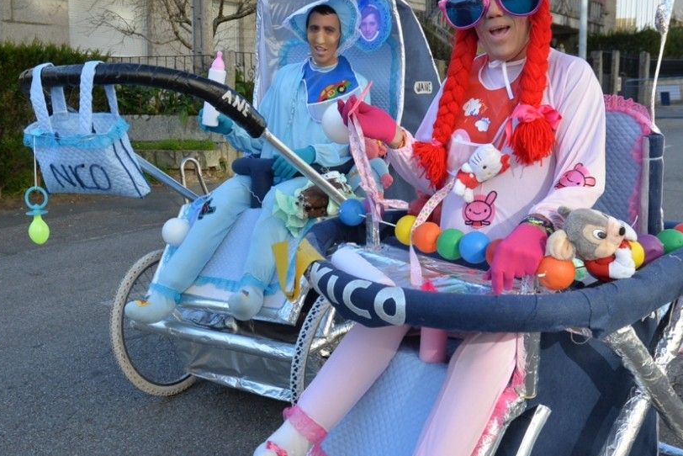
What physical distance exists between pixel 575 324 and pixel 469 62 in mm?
1299

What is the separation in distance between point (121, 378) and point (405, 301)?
105 inches

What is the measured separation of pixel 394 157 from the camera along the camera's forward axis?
266cm

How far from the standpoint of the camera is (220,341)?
346 centimetres

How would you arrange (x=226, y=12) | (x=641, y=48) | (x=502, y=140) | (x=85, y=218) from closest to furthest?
1. (x=502, y=140)
2. (x=85, y=218)
3. (x=226, y=12)
4. (x=641, y=48)

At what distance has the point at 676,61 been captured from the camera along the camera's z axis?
3162cm

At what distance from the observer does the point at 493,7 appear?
261 centimetres

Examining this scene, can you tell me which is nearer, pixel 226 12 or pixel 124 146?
pixel 124 146

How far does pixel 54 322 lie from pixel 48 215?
14.1 feet

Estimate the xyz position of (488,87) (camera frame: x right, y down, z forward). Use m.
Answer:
(0.51, -0.49, 2.79)

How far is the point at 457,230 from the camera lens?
2397mm

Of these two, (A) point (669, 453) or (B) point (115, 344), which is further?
(B) point (115, 344)

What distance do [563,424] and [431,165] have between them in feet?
3.18

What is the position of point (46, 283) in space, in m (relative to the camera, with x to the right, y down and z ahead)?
(-2.26, 0.43, 6.10)

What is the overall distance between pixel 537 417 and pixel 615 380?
0.38m

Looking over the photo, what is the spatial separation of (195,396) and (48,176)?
1.42 metres

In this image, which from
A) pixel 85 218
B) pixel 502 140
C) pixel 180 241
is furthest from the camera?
pixel 85 218

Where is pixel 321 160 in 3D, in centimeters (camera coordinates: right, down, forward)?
(-9, -31, 366)

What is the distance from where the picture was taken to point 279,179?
380 centimetres

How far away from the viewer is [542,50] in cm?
263

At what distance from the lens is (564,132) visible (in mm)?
2541

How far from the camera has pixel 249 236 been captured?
145 inches

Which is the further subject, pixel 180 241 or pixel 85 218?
pixel 85 218
